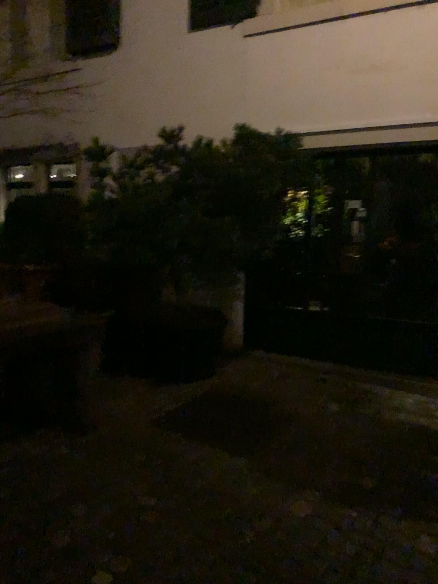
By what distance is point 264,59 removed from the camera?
445 cm

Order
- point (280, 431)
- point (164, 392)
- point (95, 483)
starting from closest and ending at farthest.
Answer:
point (95, 483), point (280, 431), point (164, 392)

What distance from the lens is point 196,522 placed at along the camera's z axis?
89.3 inches

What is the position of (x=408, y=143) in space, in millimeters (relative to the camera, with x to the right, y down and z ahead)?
(1546, -1153, 3955)

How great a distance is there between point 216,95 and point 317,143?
114 cm

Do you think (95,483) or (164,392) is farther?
(164,392)

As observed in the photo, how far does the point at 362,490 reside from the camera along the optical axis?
2.61 meters

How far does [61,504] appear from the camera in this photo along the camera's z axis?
234 cm

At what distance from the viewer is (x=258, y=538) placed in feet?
7.13

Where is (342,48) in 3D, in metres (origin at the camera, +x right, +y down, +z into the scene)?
(1.04, -1.99, 4.07)

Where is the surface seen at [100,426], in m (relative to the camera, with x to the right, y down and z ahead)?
(-0.77, 0.92, 3.16)

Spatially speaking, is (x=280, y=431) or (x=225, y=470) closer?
(x=225, y=470)

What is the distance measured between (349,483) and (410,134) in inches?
108

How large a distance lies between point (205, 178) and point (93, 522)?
7.63 feet

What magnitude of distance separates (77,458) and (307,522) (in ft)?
4.30

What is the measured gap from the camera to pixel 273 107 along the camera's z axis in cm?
444

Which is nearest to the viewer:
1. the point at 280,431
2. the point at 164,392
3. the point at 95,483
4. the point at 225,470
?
the point at 95,483

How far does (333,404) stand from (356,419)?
28 cm

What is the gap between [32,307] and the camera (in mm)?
3074

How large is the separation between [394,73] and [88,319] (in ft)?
9.99

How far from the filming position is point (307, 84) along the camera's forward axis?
4258 millimetres

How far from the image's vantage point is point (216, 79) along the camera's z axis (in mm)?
4688
